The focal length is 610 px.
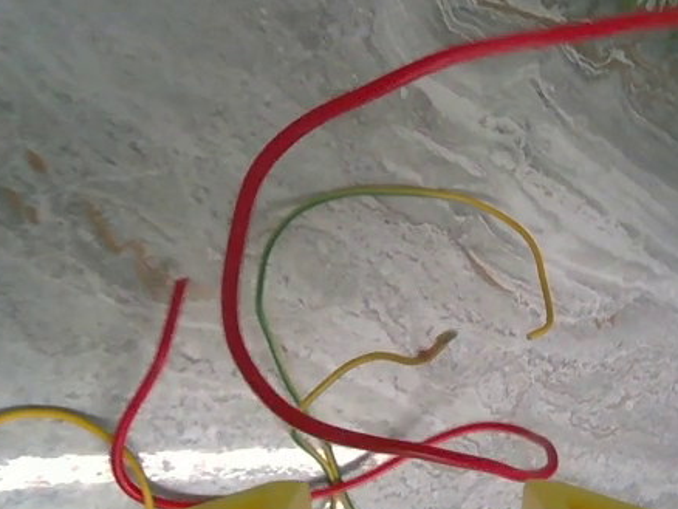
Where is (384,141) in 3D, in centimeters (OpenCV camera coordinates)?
(1.2, -3.0, 16.3)

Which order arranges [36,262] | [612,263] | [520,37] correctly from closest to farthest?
[36,262] < [520,37] < [612,263]

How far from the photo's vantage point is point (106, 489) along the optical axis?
145 millimetres

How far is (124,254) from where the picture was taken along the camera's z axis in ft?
0.461

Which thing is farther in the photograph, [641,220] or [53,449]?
[641,220]

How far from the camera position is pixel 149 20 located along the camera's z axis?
13.7cm

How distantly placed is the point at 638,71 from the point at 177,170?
0.508ft

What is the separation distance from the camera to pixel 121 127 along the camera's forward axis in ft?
0.450

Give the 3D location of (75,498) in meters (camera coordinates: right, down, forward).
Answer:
(-0.060, 0.056, 0.143)

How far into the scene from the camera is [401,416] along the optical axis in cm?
17.8

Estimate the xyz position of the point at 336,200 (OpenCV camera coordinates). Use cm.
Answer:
(0.0, -1.4, 16.0)

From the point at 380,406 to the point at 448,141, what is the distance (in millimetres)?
78

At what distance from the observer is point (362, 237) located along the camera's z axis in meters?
0.164

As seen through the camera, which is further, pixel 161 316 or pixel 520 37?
pixel 520 37

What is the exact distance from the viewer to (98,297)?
0.458 feet

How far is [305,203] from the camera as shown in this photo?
157mm

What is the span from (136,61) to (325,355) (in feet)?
0.274

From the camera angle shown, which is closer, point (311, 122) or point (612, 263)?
point (311, 122)

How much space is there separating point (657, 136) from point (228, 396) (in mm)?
169

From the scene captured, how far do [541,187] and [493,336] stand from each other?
4.9cm

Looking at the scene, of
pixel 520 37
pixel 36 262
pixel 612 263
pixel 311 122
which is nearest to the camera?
pixel 36 262

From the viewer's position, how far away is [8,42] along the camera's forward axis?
12.7cm
